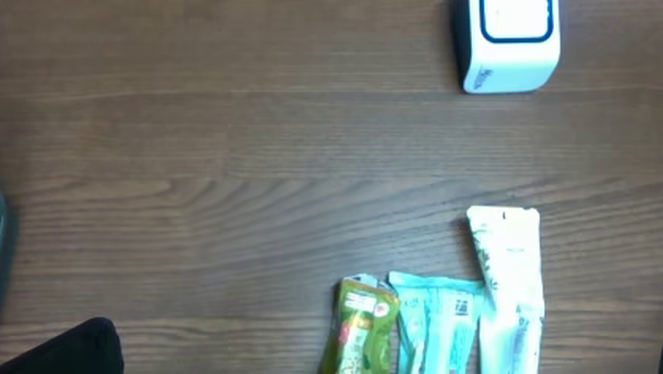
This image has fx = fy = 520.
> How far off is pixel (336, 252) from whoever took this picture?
It's about 47.4 cm away.
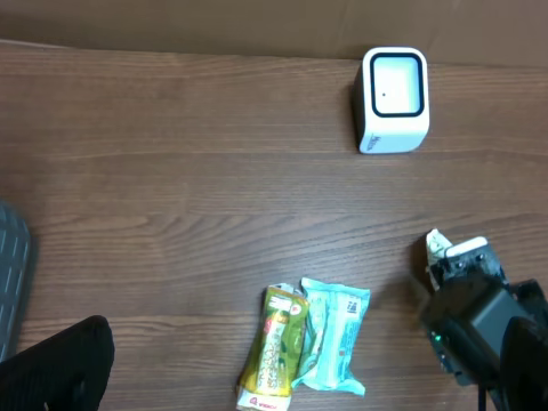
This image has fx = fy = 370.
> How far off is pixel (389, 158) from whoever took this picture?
It's about 52.8 cm away.
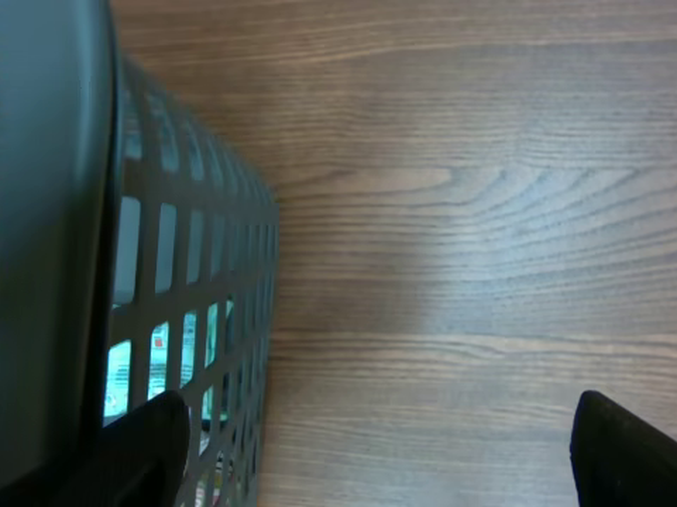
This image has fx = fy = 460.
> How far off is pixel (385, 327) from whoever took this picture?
It's about 34.5 cm away.
